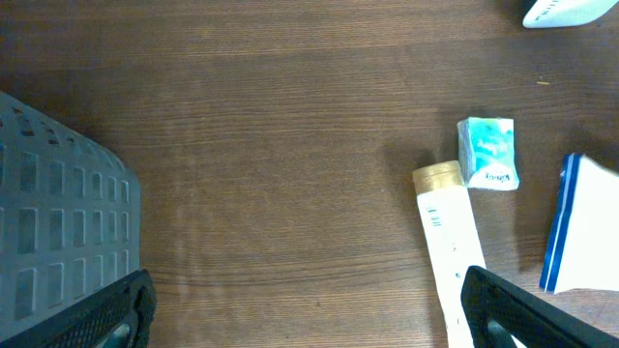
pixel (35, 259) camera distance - 0.186 metres.
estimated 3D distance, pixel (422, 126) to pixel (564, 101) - 0.170 metres.
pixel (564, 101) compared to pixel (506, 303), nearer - Pixel (506, 303).
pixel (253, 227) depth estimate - 0.350 metres.
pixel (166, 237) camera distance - 0.351 metres.
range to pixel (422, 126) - 0.363 metres.
